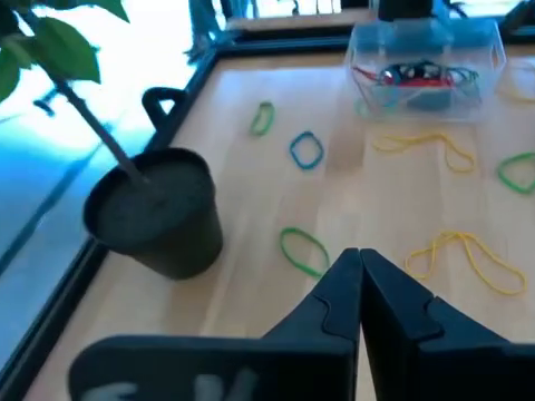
1. I'd like to know the width of the plant pot. Roughly is fine. Reply in plain English.
Side to side, the width of the plant pot is about 13 cm.
2. depth of the plant pot
Roughly is fine. Reply in plain English.
The depth of the plant pot is 33 cm.
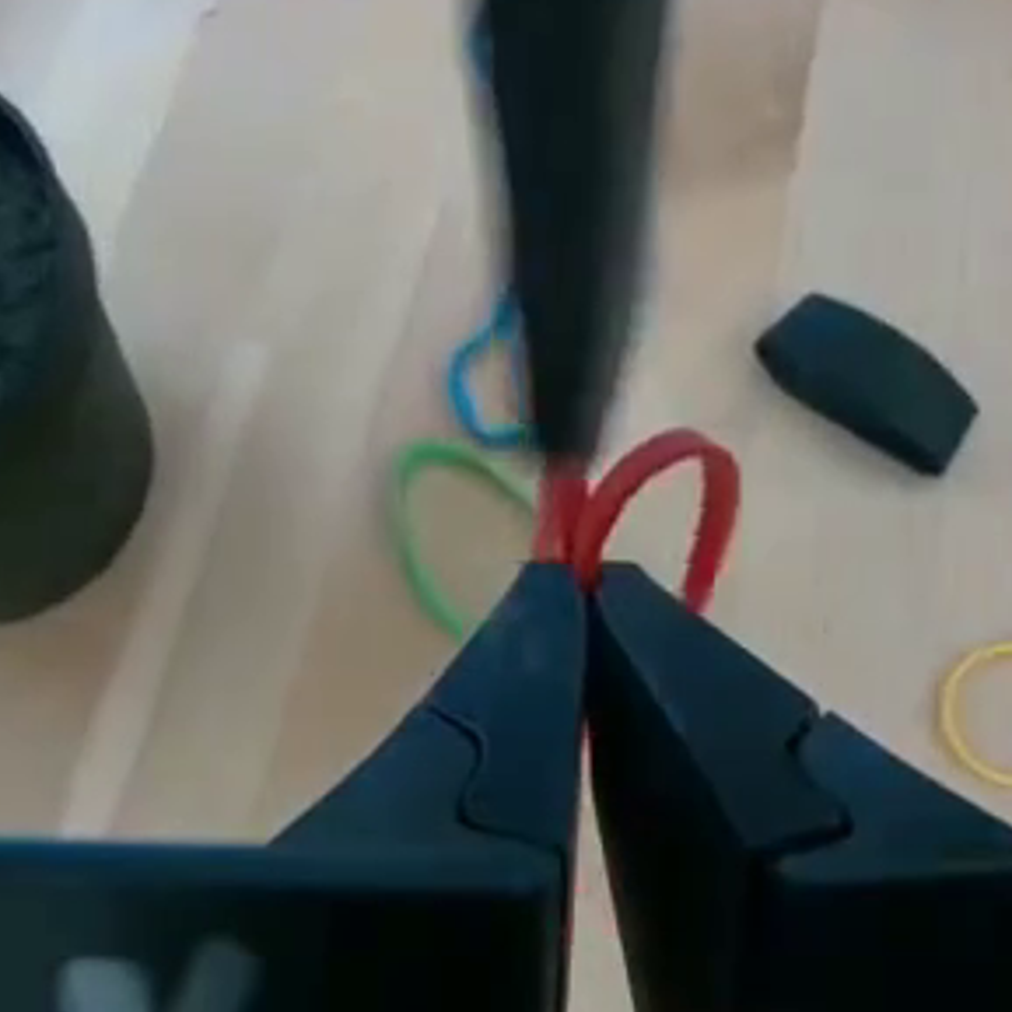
3. depth of the small black block
Roughly is fine. Reply in plain English.
The depth of the small black block is 27 cm.
